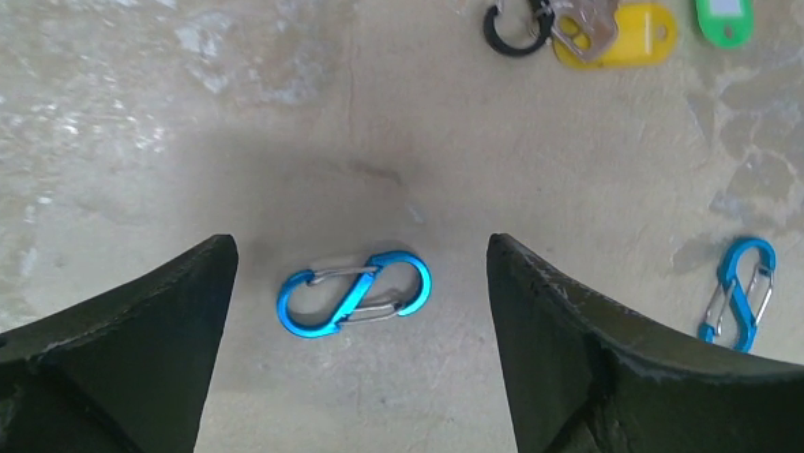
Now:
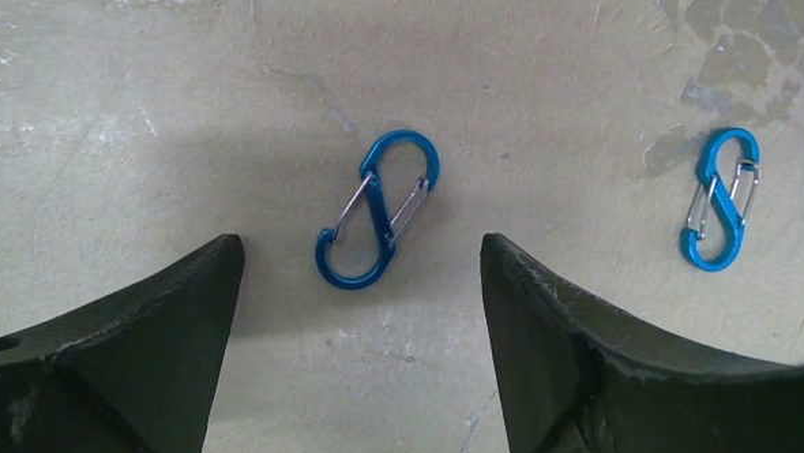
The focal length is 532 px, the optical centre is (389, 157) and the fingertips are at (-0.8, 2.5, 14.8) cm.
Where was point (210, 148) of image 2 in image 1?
[301, 229]
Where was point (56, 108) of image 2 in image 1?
[178, 186]
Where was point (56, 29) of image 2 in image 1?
[185, 121]
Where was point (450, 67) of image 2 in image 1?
[510, 171]
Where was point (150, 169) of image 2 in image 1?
[249, 244]
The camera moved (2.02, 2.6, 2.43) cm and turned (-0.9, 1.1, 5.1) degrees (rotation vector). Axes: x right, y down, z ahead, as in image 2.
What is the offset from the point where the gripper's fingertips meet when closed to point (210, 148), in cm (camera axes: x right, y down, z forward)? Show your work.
Match in image 1: (301, 229)
Lens distortion: small
Corrected for the turn = (301, 229) rotated by (0.9, -1.1, -5.1) degrees = (297, 229)
Shift in x = 297 - 210 = 87 px
Pixels from centre = 297 - 389 = -92 px
Depth = (focal length × move right - pixels from centre × move ahead) / shift = (532 × 2.02 - (-92) × 2.43) / 87 = (1074.64 - (-223.56)) / 87 = 1298.2 / 87 = 14.9 cm
Right of the camera = (x - centre x) × depth / focal length = (210 - 389) × 14.9 / 532 = -5.0 cm
Down from the camera = (y - centre y) × depth / focal length = (148 - 157) × 14.9 / 532 = -0.3 cm
Offset = (right, down, depth) - fingertips = (-5.0, -0.3, 14.9) - (-0.8, 2.5, 14.8) = (-4.2, -2.8, 0.1) cm
If I closed now, would that point be between the fingertips? no
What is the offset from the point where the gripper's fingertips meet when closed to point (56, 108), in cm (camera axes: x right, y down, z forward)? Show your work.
Match in image 1: (178, 186)
Lens distortion: small
Corrected for the turn = (178, 186) rotated by (0.9, -1.1, -5.1) degrees = (169, 197)
Shift in x = 169 - 56 = 113 px
Pixels from centre = 169 - 389 = -220 px
Depth = (focal length × move right - pixels from centre × move ahead) / shift = (532 × 2.02 - (-220) × 2.43) / 113 = (1074.64 - (-534.6)) / 113 = 1609.24 / 113 = 14.2 cm
Right of the camera = (x - centre x) × depth / focal length = (56 - 389) × 14.2 / 532 = -8.9 cm
Down from the camera = (y - centre y) × depth / focal length = (108 - 157) × 14.2 / 532 = -1.3 cm
Offset = (right, down, depth) - fingertips = (-8.9, -1.3, 14.2) - (-0.8, 2.5, 14.8) = (-8.1, -3.8, -0.6) cm
If I closed now, would that point be between the fingertips? no
